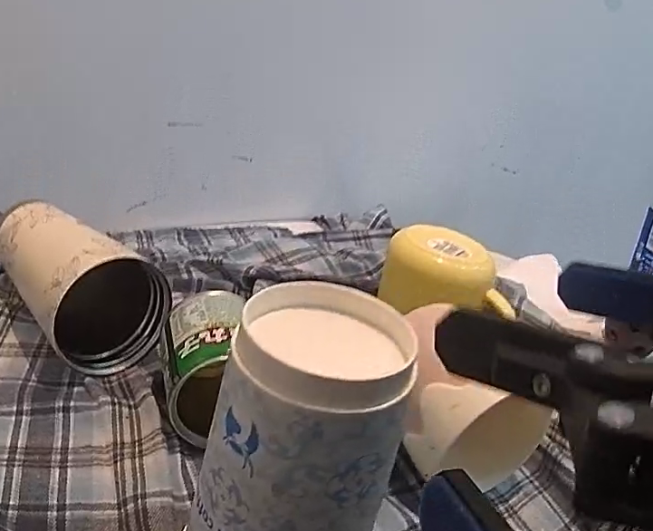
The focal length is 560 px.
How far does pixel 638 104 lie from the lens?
100.1 cm

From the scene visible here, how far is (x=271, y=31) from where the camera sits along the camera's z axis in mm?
545

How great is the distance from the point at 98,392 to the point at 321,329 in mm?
192

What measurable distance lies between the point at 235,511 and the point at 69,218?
11.22 inches

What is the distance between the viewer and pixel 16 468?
25.0 cm

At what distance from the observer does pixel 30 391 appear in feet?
0.987

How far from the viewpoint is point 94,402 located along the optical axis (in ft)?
1.005

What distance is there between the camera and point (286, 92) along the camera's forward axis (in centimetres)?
58.8

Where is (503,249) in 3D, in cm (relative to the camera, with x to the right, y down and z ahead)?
(30.5, -3.0, 92.3)

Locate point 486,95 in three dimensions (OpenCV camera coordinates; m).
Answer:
(0.237, -0.240, 0.750)

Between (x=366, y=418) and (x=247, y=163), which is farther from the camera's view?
(x=247, y=163)

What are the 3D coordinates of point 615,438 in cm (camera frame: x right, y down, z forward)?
(5.5, 2.9, 8.9)

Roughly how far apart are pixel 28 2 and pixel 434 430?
46.5 cm

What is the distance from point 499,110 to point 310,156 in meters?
0.327

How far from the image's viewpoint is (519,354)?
0.399ft

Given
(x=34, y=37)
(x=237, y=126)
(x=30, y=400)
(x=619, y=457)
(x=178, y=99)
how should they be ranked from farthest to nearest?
(x=237, y=126) → (x=178, y=99) → (x=34, y=37) → (x=30, y=400) → (x=619, y=457)

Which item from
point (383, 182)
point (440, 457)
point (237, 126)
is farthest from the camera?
point (383, 182)

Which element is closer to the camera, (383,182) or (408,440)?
(408,440)

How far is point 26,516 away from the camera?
223 millimetres

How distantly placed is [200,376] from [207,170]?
34.4cm

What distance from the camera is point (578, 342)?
0.375 feet

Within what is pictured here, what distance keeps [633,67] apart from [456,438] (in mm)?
1004

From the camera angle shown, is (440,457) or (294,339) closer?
(294,339)
